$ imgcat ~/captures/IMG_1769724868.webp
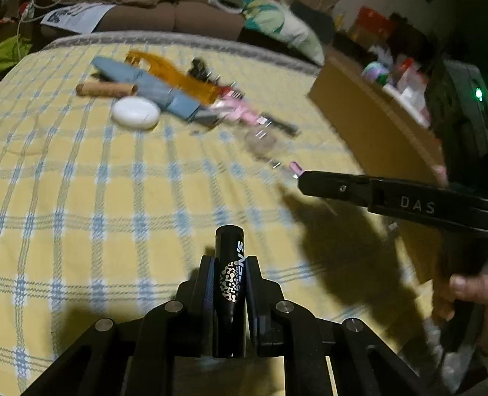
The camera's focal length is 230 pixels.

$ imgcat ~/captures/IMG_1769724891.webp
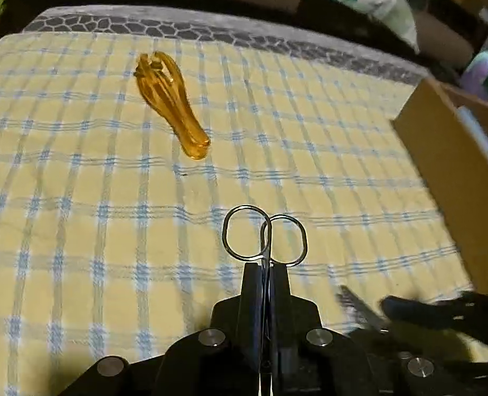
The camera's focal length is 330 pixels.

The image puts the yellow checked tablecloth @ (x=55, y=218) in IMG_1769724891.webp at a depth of 8.0 inches.
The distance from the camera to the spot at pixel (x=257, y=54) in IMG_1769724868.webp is 18.7 inches.
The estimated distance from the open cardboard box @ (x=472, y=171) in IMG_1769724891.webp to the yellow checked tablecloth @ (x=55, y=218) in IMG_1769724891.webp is 14.7 inches.
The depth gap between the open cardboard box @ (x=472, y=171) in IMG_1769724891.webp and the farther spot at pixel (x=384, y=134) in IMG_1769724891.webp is 4.4 inches.
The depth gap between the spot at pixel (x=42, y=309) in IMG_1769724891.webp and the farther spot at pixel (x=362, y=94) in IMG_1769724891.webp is 10.5 inches.
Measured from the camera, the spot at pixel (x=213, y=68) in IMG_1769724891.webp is 14.4 inches away.
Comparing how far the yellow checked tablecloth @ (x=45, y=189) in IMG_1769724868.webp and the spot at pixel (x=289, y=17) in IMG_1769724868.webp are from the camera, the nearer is the yellow checked tablecloth @ (x=45, y=189) in IMG_1769724868.webp.
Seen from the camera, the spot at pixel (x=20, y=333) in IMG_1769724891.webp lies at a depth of 6.0 inches.
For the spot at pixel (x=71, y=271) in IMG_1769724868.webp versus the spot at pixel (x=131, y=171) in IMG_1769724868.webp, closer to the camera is the spot at pixel (x=71, y=271) in IMG_1769724868.webp.
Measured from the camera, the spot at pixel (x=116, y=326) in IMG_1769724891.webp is 6.9 inches away.
